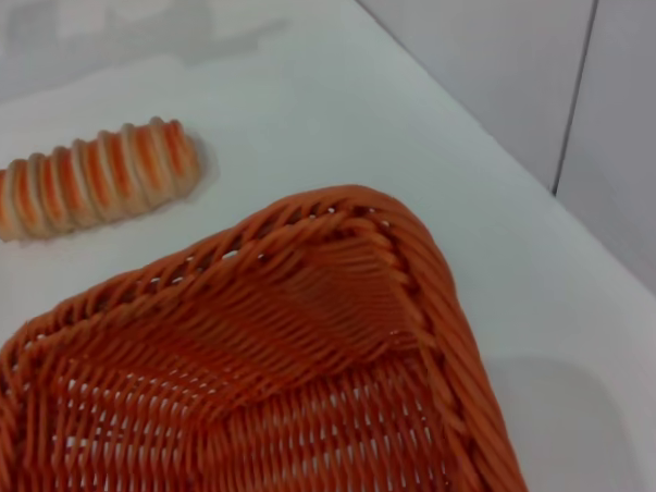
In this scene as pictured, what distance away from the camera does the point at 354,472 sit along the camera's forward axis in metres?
0.313

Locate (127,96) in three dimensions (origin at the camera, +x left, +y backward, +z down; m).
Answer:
(0.156, -0.517, -0.117)

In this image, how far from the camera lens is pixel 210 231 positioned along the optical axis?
437 mm

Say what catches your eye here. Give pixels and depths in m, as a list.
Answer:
- long bread (89, 180): 0.417 m
- basket (258, 389): 0.343 m

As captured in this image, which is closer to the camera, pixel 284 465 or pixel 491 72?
pixel 284 465

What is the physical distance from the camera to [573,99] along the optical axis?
0.361 m

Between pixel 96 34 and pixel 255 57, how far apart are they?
14.8 cm

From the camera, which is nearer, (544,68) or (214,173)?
(544,68)

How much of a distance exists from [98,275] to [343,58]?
9.46 inches

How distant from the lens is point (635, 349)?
35.3 centimetres

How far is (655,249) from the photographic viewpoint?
350 mm

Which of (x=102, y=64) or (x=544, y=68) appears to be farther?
(x=102, y=64)

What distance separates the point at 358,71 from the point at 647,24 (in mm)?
235

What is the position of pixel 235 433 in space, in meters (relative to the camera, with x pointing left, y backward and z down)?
(0.047, -0.337, 0.096)

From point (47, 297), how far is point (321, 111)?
225 millimetres

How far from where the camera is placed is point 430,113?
0.463 meters

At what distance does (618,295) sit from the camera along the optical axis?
1.217 ft

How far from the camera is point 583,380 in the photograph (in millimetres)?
349
